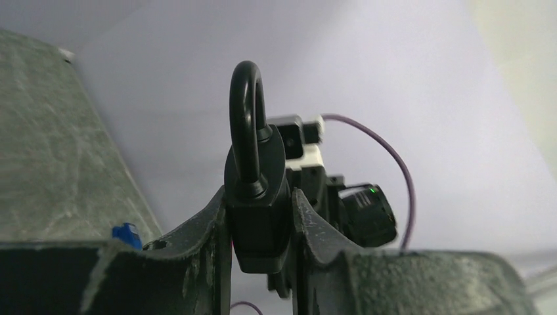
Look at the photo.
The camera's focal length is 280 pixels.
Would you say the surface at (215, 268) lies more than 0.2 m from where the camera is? No
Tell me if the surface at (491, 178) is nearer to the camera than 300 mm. No
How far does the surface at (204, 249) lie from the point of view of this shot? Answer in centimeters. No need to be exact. ~7 cm
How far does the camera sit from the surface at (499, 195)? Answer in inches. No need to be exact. ~26 in
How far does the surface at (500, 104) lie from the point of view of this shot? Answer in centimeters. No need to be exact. ~64 cm
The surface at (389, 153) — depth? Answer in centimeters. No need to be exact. ~67 cm
